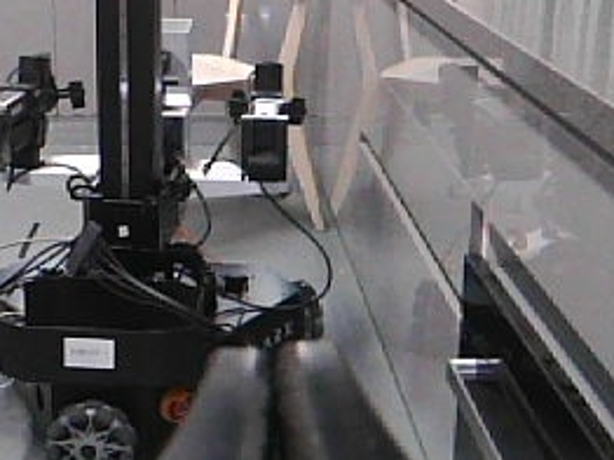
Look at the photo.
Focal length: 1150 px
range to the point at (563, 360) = 44.0in
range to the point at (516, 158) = 47.8in
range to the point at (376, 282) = 90.8in
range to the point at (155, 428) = 79.4in
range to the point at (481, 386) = 55.9in
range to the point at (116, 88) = 79.8in
